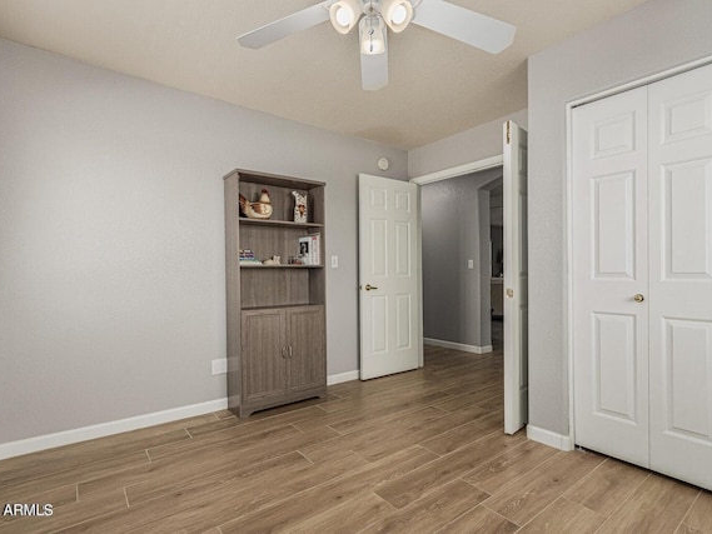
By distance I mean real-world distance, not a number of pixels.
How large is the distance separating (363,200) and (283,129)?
1042 millimetres

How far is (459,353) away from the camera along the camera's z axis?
17.6ft

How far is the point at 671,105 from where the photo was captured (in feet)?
6.72

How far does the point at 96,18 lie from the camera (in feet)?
7.44

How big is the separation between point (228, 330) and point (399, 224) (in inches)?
84.7

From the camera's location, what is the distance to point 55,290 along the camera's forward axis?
2.65 metres

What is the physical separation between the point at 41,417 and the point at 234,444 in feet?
4.05

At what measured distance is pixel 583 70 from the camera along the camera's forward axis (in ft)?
7.76

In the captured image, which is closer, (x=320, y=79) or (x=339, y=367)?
(x=320, y=79)

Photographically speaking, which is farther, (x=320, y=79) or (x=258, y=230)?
(x=258, y=230)

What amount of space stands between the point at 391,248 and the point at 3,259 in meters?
3.16

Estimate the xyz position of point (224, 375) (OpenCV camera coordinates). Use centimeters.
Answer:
(-109, 91, 334)

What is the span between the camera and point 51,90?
2650mm

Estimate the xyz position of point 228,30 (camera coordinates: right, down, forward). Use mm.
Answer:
(-750, -1393, 2366)

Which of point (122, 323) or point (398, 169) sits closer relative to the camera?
point (122, 323)

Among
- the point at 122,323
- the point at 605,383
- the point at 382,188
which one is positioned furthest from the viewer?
the point at 382,188

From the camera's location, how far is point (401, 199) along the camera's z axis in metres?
4.44

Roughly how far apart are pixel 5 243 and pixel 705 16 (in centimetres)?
405

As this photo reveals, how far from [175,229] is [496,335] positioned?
539cm

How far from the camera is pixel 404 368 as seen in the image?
4.43 m

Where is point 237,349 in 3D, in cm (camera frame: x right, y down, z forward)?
(-93, 65, 315)

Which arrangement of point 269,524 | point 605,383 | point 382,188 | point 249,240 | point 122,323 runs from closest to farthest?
point 269,524 → point 605,383 → point 122,323 → point 249,240 → point 382,188

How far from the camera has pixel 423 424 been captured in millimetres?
2904
